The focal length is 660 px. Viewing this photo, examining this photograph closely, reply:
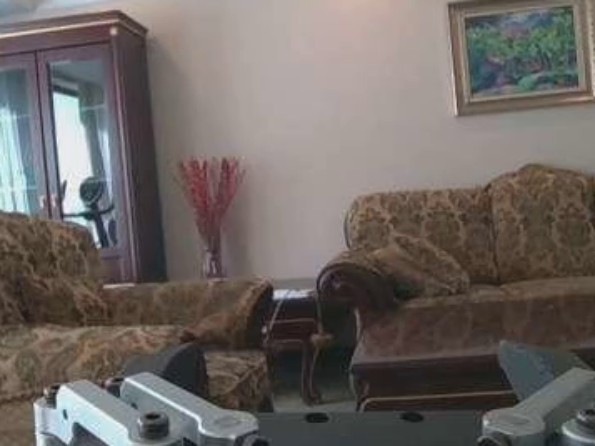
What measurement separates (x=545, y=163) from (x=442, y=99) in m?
0.665

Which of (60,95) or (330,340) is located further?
(60,95)

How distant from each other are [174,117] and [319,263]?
119.8 cm

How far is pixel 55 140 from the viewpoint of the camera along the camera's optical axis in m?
3.538

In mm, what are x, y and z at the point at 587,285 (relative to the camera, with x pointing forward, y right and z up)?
(2858, 1279, -276)

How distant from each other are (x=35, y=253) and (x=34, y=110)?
5.571ft

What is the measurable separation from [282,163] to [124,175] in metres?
0.874

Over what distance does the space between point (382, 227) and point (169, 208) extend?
1.281m

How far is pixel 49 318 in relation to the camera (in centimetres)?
193.4

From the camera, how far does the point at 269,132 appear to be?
3752 mm

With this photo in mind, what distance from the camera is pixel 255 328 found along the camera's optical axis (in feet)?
7.649

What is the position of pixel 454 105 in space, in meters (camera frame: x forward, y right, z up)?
(3.591, 0.867, 0.650)

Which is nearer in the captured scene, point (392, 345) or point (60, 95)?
point (392, 345)

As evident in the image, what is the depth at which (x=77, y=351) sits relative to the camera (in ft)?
4.837

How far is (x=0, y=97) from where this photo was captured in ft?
11.732

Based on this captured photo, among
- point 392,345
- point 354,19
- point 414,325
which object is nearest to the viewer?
point 392,345

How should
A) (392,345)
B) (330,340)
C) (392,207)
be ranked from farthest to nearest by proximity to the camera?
(392,207), (330,340), (392,345)

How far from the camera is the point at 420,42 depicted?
3609 millimetres

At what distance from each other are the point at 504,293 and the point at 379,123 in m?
1.264

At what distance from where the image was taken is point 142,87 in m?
3.711

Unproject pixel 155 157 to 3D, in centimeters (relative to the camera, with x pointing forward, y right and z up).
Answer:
(382.1, -81.8, 38.3)

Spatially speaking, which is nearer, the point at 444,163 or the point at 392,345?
the point at 392,345

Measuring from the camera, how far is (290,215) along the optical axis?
3.746 metres
